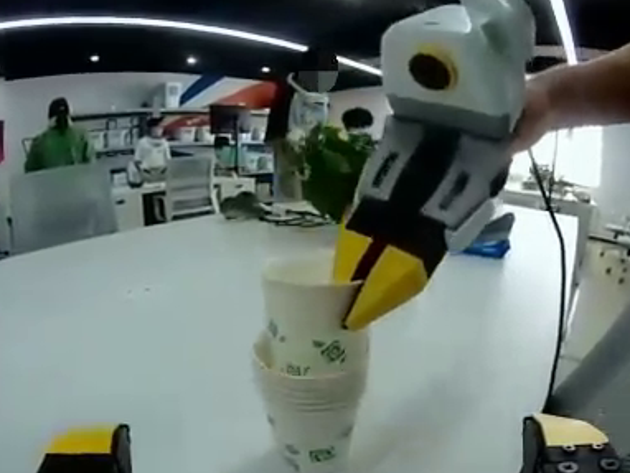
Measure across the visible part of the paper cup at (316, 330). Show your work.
Actual size ≈ 7.1 cm
Opposite edges: (306, 256), (322, 374)
Apparent size = √((322 − 306)² + (374 − 256)²) = 119 px
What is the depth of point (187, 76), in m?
5.013
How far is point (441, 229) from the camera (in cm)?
16.6
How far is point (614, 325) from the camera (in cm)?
25.3
